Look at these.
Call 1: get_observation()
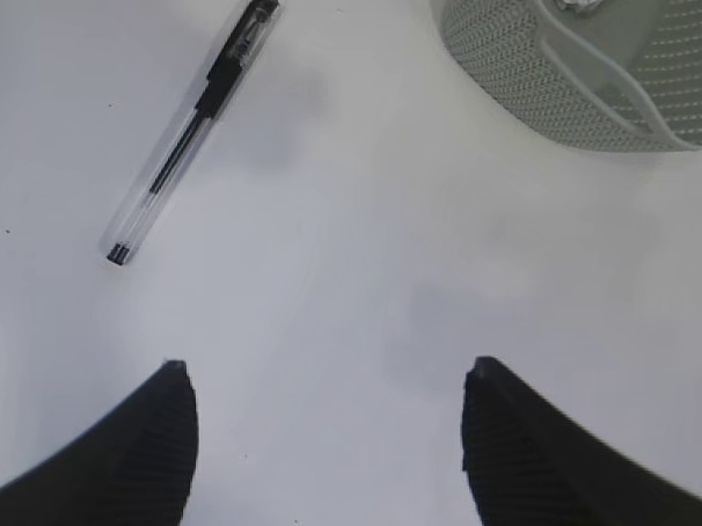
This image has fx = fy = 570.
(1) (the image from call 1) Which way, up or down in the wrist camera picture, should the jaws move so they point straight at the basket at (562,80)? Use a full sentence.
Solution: Aiming the end effector at the basket at (562,80) requires, in the camera image, a move up.
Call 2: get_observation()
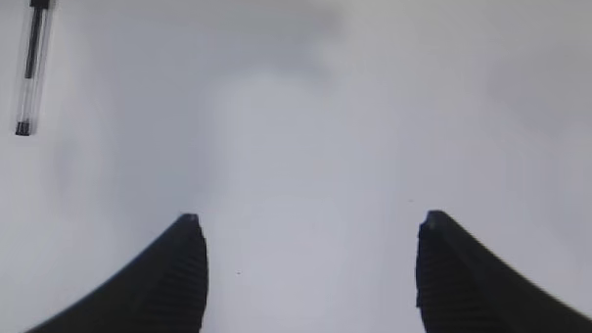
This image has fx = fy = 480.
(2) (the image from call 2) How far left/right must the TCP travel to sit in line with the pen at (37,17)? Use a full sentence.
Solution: The side-to-side move that centers the gripper on the pen at (37,17) is 17 centimeters left.
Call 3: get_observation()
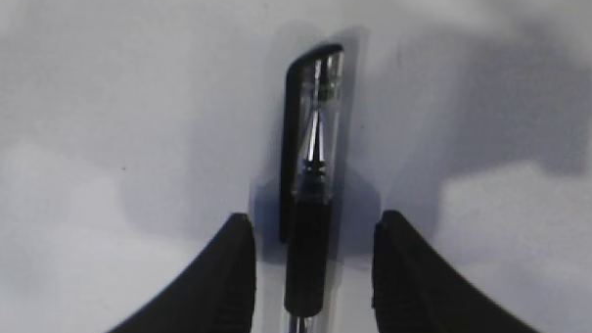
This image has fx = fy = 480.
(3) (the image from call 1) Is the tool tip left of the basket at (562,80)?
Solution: Yes.
